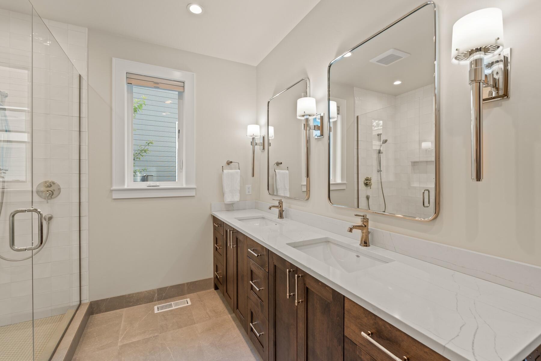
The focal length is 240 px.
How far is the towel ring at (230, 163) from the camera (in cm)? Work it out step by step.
Endpoints: (221, 166), (239, 164)
Actual size: about 21.6 cm
Apparent size = sqrt((239 - 221)^2 + (166 - 164)^2) = 18 px
Depth = focal length * actual size / apparent size = 240 * 21.6 / 18 = 288.0 cm
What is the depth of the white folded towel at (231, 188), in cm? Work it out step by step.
Endpoints: (231, 169), (231, 203)
Actual size: about 39.3 cm
Apparent size = 203 - 169 = 34 px
Depth = focal length * actual size / apparent size = 240 * 39.3 / 34 = 277.4 cm
